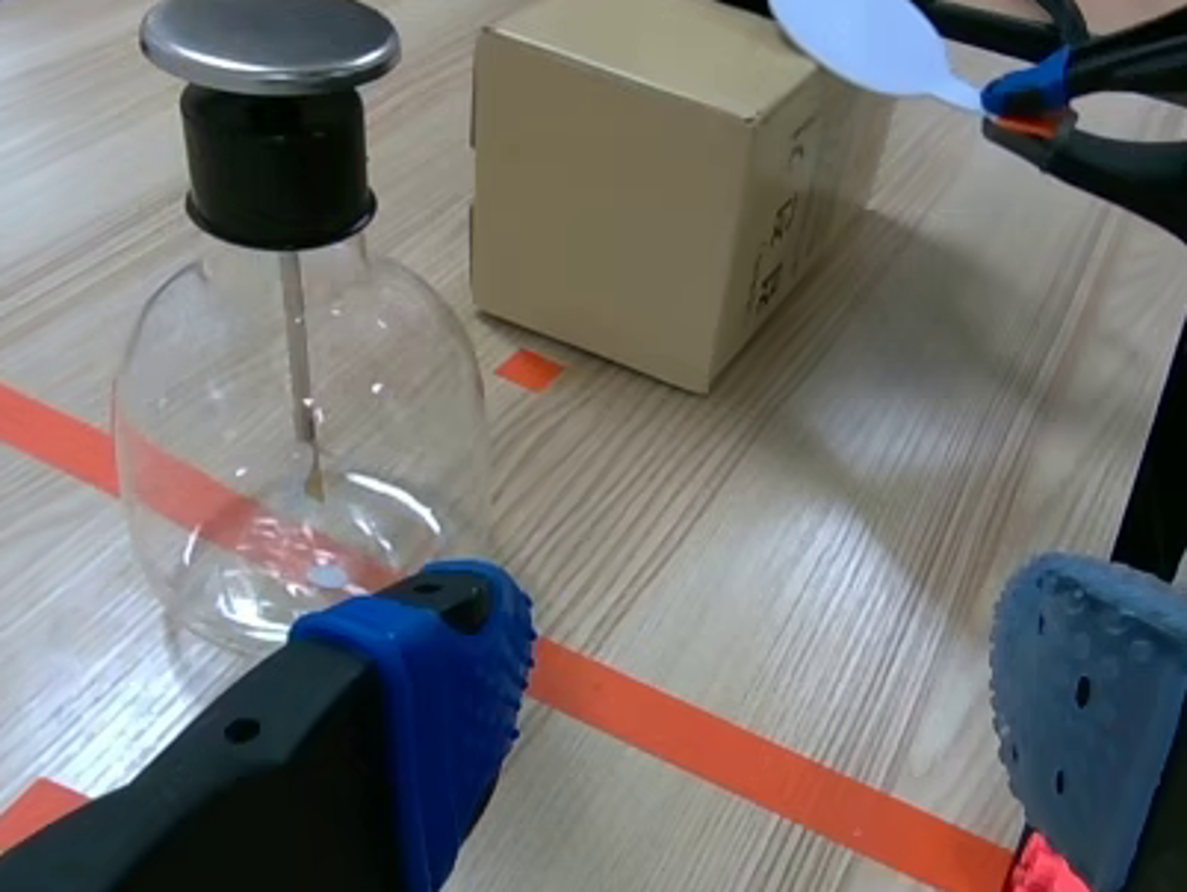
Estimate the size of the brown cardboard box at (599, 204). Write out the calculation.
Real size: about 13.5 cm
Endpoints: (503, 317), (760, 19)
Size in the image = sqrt((760 - 503)^2 + (317 - 19)^2) = 394 px
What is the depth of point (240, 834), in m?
0.087
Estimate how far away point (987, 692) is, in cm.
33.1
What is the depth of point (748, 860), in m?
0.284
